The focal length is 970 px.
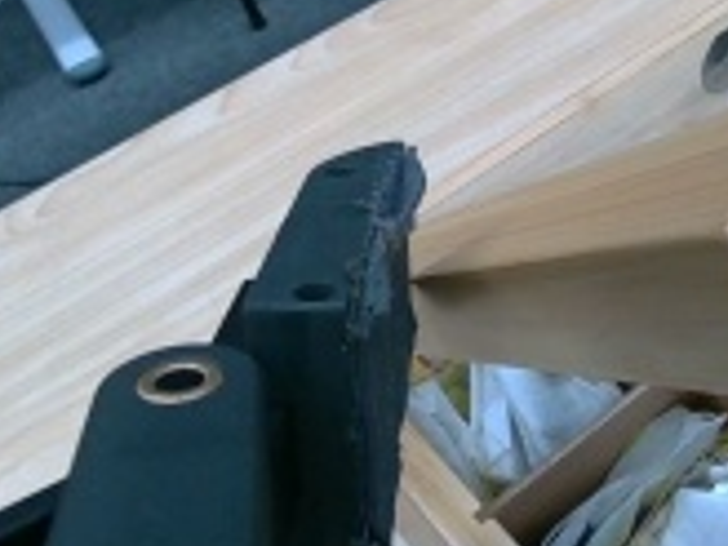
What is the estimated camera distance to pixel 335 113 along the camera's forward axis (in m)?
0.447

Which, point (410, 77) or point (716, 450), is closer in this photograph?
point (716, 450)

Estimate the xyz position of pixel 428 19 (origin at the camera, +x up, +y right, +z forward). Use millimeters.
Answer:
(126, 33, 476)

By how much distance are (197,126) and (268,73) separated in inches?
1.76

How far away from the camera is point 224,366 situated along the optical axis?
80 millimetres

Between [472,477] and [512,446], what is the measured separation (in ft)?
0.043

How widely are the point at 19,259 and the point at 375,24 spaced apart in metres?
0.198

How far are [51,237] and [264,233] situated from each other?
9.7cm

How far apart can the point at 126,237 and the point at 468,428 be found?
0.717 ft

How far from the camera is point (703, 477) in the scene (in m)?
0.216

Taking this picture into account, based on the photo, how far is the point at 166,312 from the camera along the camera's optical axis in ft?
1.282

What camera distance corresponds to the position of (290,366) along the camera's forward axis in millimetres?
84

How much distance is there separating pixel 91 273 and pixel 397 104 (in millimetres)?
149

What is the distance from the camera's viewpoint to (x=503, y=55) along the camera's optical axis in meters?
0.446

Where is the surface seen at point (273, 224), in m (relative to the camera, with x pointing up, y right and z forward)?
(0.020, -0.036, 0.408)

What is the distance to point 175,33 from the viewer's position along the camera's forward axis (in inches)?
69.34

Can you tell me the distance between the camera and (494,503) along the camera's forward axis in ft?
0.722

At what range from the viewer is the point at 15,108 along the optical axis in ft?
5.611

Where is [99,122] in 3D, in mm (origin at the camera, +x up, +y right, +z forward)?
(245, -418, 1633)
